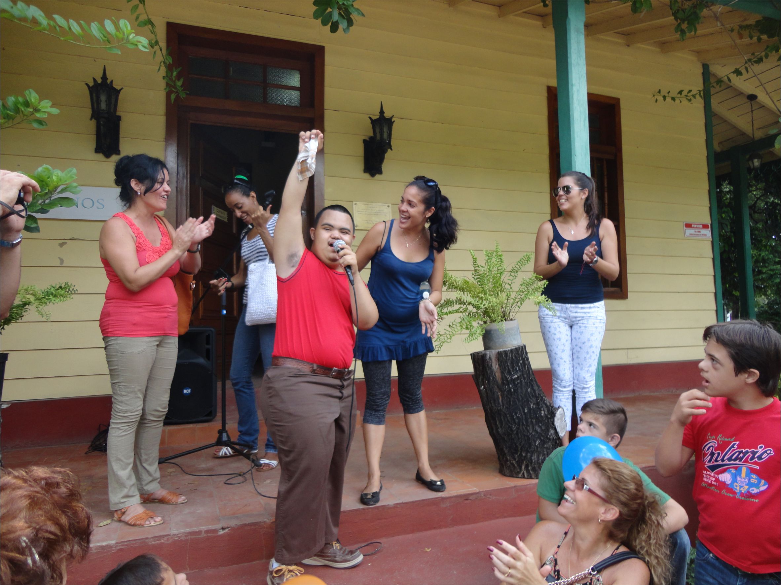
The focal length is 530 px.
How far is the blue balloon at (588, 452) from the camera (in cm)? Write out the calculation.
Edge pixels: (562, 474), (619, 454)
Physical size ≈ 19.0 cm
Apparent size = √((619 − 562)² + (474 − 454)²) = 60 px
Distance = focal length × physical size ÷ apparent size = 530 × 19.0 ÷ 60 = 167.8 cm
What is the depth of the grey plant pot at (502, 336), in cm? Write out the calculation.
Edge pixels: (482, 339), (520, 332)
Physical size ≈ 22.3 cm
Apparent size = √((520 − 482)² + (339 − 332)²) = 39 px
Distance = focal length × physical size ÷ apparent size = 530 × 22.3 ÷ 39 = 303.1 cm
